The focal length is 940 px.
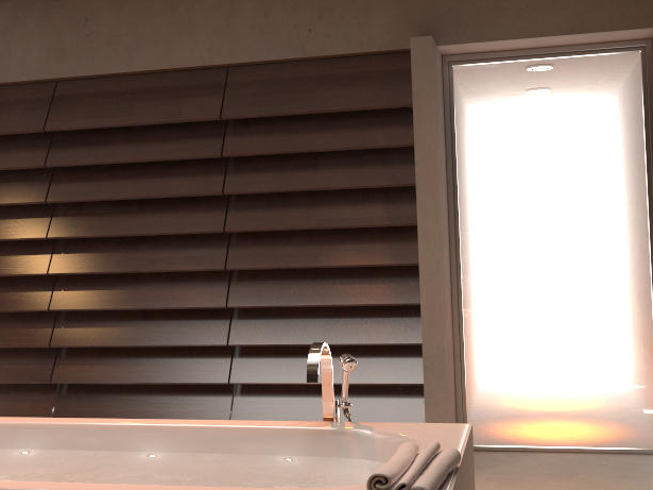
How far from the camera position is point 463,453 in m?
2.57

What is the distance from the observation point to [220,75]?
4832 mm

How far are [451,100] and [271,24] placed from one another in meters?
1.00

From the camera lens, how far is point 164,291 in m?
4.82

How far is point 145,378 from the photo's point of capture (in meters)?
4.81

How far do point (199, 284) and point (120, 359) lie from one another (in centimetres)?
59

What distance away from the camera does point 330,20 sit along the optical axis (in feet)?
15.3

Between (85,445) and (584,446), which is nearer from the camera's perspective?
(85,445)

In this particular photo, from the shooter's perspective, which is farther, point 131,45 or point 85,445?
point 131,45

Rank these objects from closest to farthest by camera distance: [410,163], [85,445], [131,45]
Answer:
1. [85,445]
2. [410,163]
3. [131,45]

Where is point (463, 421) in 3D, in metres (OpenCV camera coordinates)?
(0.69, 0.89, 4.82)

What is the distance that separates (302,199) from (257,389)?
98 centimetres

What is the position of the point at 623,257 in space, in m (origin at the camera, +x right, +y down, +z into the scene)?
(1.45, 0.06, 4.65)

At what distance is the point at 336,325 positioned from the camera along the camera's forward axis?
464cm

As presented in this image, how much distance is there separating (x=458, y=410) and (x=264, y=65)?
6.59 feet

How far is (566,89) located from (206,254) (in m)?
1.98

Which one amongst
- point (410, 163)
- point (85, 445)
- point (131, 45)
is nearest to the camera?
point (85, 445)

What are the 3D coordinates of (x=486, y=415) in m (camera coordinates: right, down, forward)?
(0.80, 0.85, 4.80)

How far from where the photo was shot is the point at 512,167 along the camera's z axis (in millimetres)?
4757

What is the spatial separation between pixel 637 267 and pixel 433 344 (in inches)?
44.4

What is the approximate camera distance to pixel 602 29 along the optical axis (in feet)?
14.4

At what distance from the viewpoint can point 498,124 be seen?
15.6 feet
